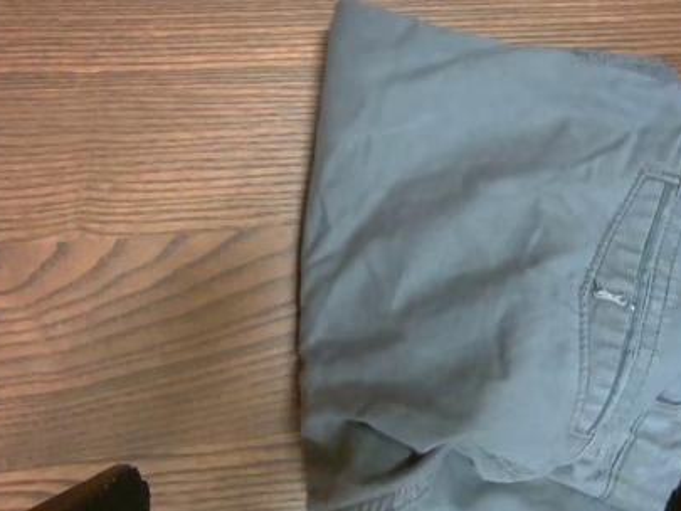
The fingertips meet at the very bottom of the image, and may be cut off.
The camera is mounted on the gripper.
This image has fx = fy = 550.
The wrinkled grey cloth seen at (567, 271): how far in front of the fingers, along the direction the hand points? 7.6 inches ahead.
Does the wrinkled grey cloth seen at (567, 271) lie on the left-hand or right-hand side of the gripper? right
